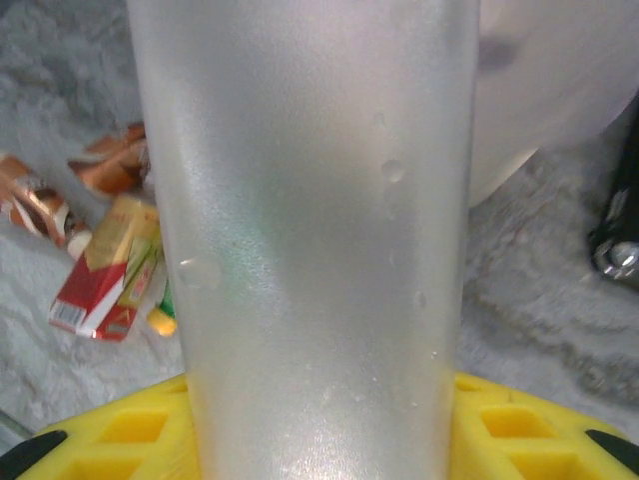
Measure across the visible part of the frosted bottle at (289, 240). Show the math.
True size ≈ 5.4 cm
Opposite edges: (164, 240), (463, 240)
Size in the image = 463 - 164 = 299 px
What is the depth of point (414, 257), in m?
0.065
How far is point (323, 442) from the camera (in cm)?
6.5
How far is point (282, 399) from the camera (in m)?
0.065
